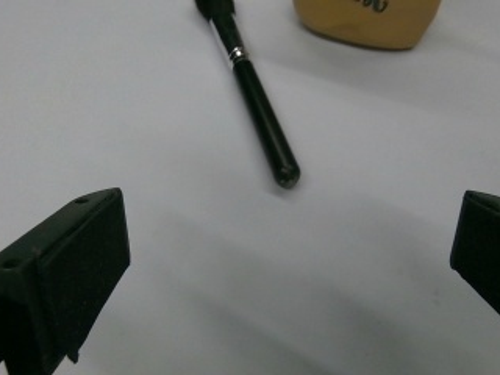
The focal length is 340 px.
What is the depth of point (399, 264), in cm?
12.9
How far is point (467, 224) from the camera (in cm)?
7.7
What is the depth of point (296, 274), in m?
0.128
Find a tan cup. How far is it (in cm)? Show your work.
Location: (377, 24)
Opposite edges: (305, 25), (427, 25)
Size in pixels = 427 - 305 = 122 px
Real size ≈ 6.5 cm
Distance from the camera = focal length × real size / size in pixels = 340 × 6.5 / 122 = 18.1 cm
